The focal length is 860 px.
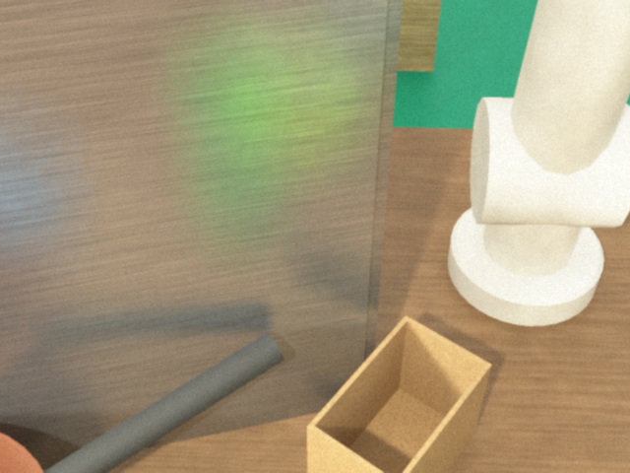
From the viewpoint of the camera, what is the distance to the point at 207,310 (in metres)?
0.561

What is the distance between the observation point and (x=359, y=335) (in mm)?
620

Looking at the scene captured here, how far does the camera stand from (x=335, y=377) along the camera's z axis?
651 mm

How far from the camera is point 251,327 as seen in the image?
584 mm

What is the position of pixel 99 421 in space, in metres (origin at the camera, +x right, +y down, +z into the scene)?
(-0.154, 0.132, 0.619)

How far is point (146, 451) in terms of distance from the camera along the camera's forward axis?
656mm

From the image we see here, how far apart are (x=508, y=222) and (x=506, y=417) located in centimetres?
15.2

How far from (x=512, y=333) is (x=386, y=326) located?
10.7cm

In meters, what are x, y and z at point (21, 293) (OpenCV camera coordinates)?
(-0.174, 0.033, 0.510)

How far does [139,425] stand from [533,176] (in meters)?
0.333

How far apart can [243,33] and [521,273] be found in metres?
0.396

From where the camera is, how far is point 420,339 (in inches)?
24.92

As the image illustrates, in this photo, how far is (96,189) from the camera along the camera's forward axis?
0.468 meters

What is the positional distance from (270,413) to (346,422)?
7.2cm

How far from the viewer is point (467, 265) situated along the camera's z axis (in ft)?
2.430

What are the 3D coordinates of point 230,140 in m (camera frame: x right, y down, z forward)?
(-0.045, -0.052, 0.466)

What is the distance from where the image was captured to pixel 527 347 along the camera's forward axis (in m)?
0.724

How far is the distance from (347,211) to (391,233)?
11.60 inches
